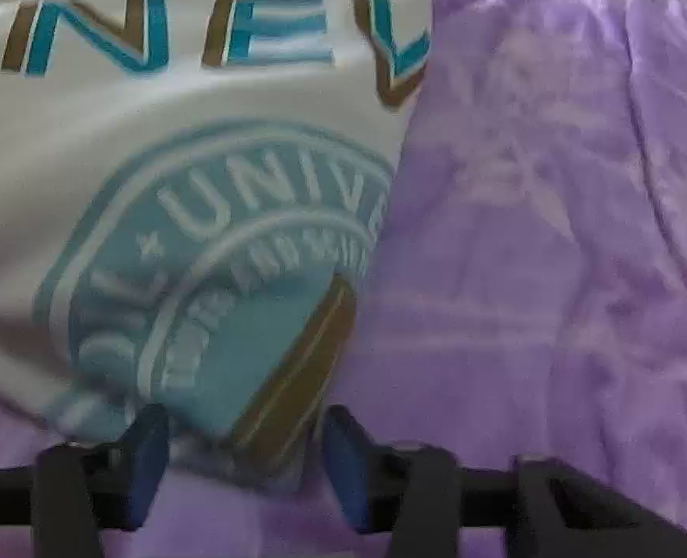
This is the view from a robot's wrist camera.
Measure the straight-line distance from the point at x=572, y=27 to the point at x=630, y=253. [inches] 7.0
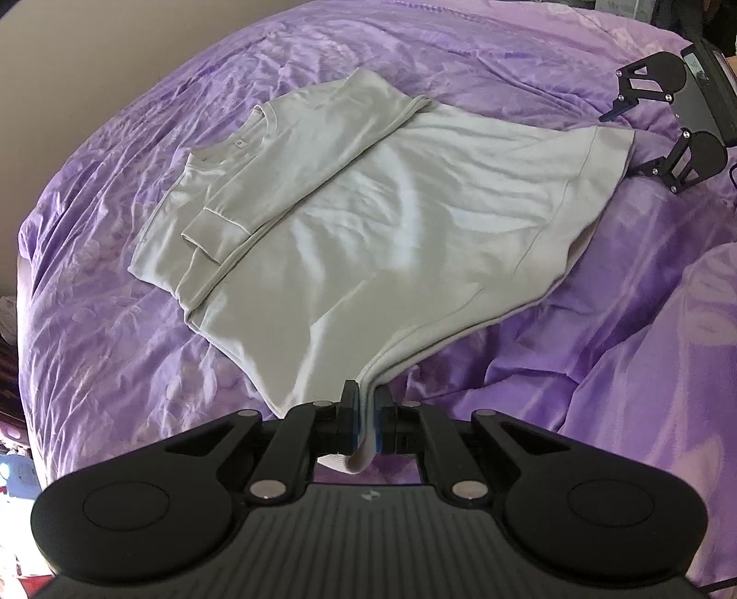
Measure the straight-line distance from the point at x=568, y=422 to the point at x=111, y=129. [inches] 50.0
